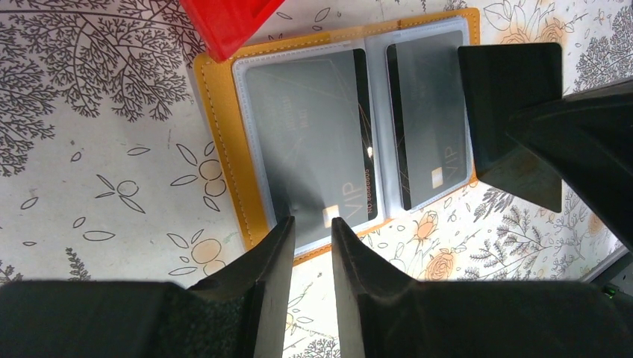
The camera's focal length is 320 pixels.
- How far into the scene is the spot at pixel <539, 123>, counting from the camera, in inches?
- Estimated at 5.4 in.
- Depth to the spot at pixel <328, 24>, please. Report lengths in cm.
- 14.2 cm, roughly.
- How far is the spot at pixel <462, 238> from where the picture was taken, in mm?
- 224 mm from the camera.
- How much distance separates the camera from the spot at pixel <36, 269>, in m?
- 0.114 m from the camera.
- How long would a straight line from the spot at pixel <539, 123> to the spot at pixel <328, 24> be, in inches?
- They're about 4.0 in apart.
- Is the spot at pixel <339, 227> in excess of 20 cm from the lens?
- Nope.
